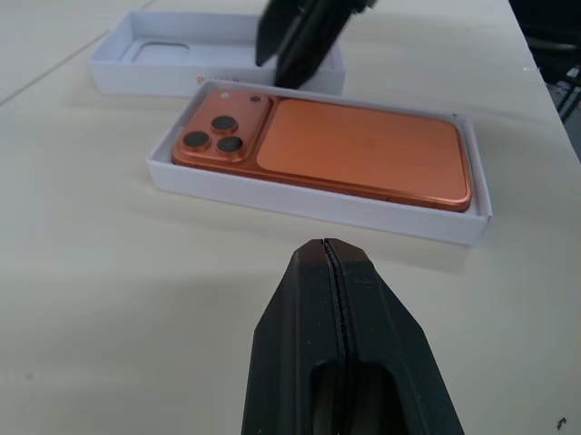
Out of the point at (370, 206) and the point at (360, 115), which one is the farther away?
Answer: point at (360, 115)
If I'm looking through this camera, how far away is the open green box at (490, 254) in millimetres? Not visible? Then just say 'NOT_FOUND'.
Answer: NOT_FOUND
What is the true 3D distance from the point at (458, 259) to the point at (263, 32) in millimetres?
Answer: 184
the depth at the white box at (300, 200) in millimetres? Not visible? Then just say 'NOT_FOUND'.
Answer: 185
